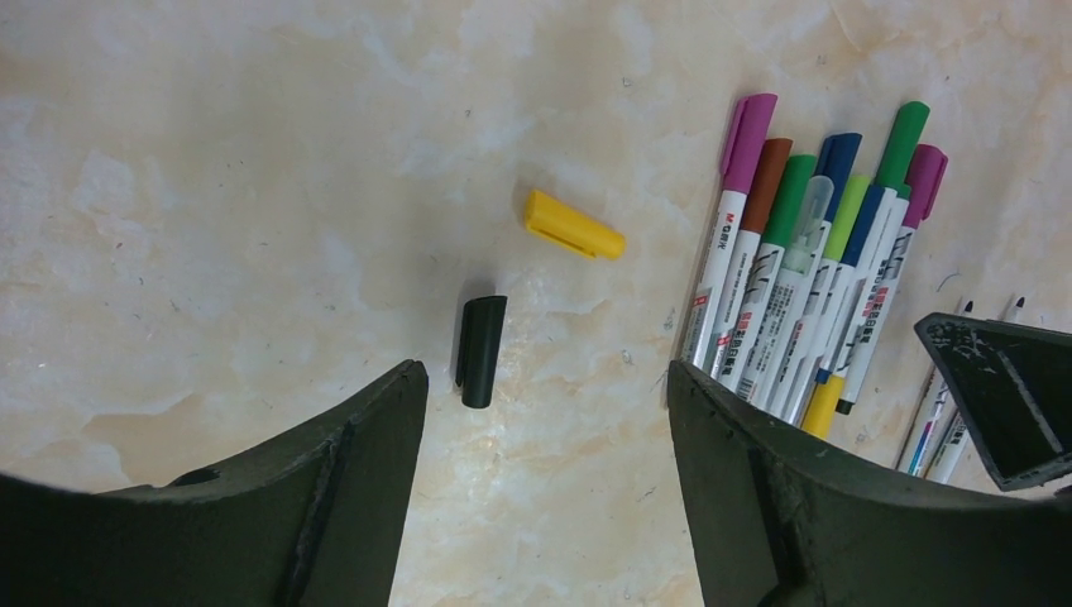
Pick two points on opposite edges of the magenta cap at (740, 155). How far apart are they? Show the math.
Actual size ≈ 3.9 cm
Edge pixels: (731, 190), (758, 94)
Apparent size = √((758 - 731)² + (190 - 94)²) = 100 px
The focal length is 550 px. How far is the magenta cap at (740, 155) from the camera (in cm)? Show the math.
Depth = focal length · actual size / apparent size = 550 · 3.9 / 100 = 21.4 cm
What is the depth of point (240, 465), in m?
0.078
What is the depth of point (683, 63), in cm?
21.4
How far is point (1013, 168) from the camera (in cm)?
30.6
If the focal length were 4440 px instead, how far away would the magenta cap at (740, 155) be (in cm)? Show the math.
Depth = focal length · actual size / apparent size = 4440 · 3.9 / 100 = 173.2 cm
